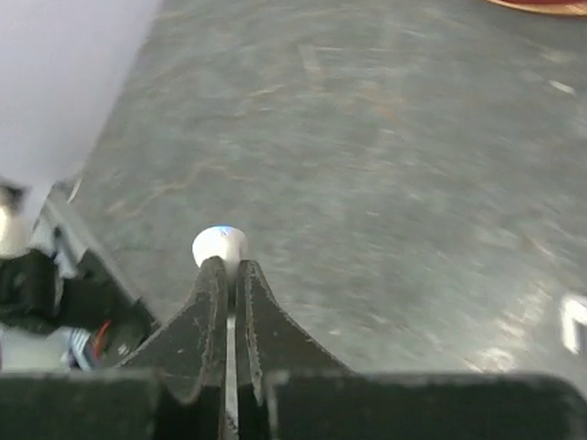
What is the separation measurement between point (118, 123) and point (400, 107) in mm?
475

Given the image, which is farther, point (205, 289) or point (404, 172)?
point (404, 172)

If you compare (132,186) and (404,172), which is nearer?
(404,172)

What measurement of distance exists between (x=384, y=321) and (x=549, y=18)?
0.240 meters

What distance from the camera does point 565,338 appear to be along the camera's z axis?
0.324 meters

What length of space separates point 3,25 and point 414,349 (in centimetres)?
70.5

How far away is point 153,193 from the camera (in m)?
0.655

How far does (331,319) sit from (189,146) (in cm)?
29.9

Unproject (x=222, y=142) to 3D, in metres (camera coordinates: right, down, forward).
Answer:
(-0.079, -0.086, 0.588)

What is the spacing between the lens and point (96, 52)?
2.687 ft

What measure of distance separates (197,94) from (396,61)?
0.919 feet

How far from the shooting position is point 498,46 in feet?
1.307

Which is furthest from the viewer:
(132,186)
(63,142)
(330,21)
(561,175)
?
(63,142)

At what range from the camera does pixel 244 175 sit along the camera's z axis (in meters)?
0.549

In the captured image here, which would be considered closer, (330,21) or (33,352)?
(330,21)

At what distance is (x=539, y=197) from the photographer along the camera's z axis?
355 millimetres

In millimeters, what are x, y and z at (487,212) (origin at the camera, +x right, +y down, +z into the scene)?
(129, -5, 374)

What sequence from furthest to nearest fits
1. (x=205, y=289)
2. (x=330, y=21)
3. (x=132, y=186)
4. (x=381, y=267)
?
(x=132, y=186) > (x=330, y=21) > (x=381, y=267) > (x=205, y=289)

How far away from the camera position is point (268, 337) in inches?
3.63

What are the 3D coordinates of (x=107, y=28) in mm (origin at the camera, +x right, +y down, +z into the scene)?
(-293, -303, 813)

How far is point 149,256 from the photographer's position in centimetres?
62.8

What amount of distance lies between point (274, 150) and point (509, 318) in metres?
0.268

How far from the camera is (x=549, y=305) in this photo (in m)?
0.336
